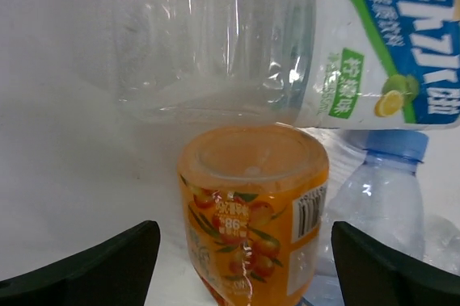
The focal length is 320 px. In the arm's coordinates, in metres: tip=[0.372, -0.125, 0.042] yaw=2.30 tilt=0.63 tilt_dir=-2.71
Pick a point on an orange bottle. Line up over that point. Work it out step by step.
Orange bottle: at (250, 229)
Going straight down, the gripper lands at: (244, 227)
Gap right in the image ~ -0.004 m
Gap up in the image ~ 0.014 m
Image right, in the arm's axes = (cos(yaw), sin(yaw)) = (cos(2.30), sin(2.30)) = (-0.666, 0.746)
Image up, in the arm's axes = (-sin(yaw), cos(yaw)) = (-0.746, -0.666)
Move = gap right * image right + gap up * image up = -0.004 * (-0.666, 0.746) + 0.014 * (-0.746, -0.666) = (-0.008, -0.012) m
Target = tip + move = (0.372, -0.125) + (-0.008, -0.012) = (0.364, -0.137) m
Length of the move = sqrt((-0.008)**2 + (-0.012)**2) = 0.014 m
Lined up to begin with (within 0.02 m)? 0.014 < 0.02, so yes
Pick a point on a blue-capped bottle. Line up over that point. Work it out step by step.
Blue-capped bottle: at (384, 209)
Going straight down, the gripper lands at: (244, 227)
Gap right in the image ~ 0.098 m
Gap up in the image ~ -0.011 m (as if seen from straight overhead; perspective puts the point's pixel above the landing spot)
Image right, in the arm's axes = (cos(yaw), sin(yaw)) = (cos(2.30), sin(2.30)) = (-0.666, 0.746)
Image up, in the arm's axes = (-sin(yaw), cos(yaw)) = (-0.746, -0.666)
Move = gap right * image right + gap up * image up = 0.098 * (-0.666, 0.746) + (-0.011) * (-0.746, -0.666) = (-0.057, 0.080) m
Target = tip + move = (0.372, -0.125) + (-0.057, 0.080) = (0.315, -0.045) m
Length of the move = sqrt((-0.057)**2 + 0.080**2) = 0.098 m
Lined up to begin with (within 0.02 m)? 0.098 >= 0.02, so no
